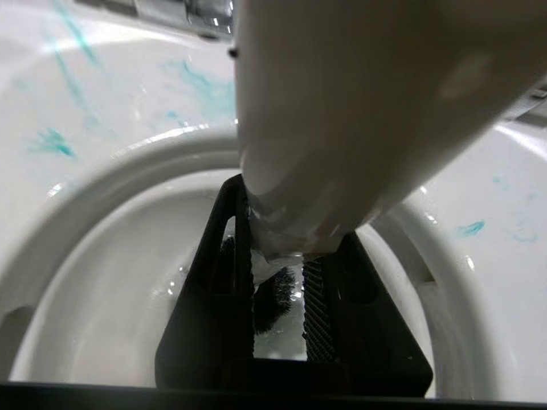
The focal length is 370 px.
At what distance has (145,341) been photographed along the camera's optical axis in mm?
299

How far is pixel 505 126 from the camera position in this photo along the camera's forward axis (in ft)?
0.760

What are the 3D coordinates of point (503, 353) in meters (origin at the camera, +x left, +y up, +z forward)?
(-0.124, -0.081, 0.211)

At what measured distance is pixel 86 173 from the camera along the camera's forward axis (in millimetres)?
186

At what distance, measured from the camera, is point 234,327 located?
75mm

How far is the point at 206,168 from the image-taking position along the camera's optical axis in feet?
0.775

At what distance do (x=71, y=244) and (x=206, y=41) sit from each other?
147 millimetres

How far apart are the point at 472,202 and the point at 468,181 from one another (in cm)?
1.2

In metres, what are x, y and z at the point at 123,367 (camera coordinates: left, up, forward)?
(0.120, -0.130, 0.283)

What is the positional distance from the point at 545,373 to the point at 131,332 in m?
0.271

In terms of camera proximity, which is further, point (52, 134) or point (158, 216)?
point (158, 216)

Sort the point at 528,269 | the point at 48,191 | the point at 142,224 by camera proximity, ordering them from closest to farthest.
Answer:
the point at 48,191 < the point at 528,269 < the point at 142,224

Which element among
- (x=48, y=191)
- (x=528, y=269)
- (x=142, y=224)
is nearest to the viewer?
(x=48, y=191)

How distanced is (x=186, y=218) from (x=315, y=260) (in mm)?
196

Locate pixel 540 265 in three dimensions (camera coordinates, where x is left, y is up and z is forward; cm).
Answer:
(-14.7, -3.3, 21.7)

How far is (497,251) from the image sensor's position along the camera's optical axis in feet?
0.708

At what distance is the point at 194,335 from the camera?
0.072 metres

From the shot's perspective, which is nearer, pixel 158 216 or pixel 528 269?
pixel 528 269

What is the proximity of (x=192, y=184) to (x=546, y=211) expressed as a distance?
0.214 m

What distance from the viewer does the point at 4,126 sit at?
184 mm

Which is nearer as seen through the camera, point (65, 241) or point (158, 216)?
point (65, 241)

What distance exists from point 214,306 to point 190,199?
193mm

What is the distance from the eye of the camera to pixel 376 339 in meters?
0.076
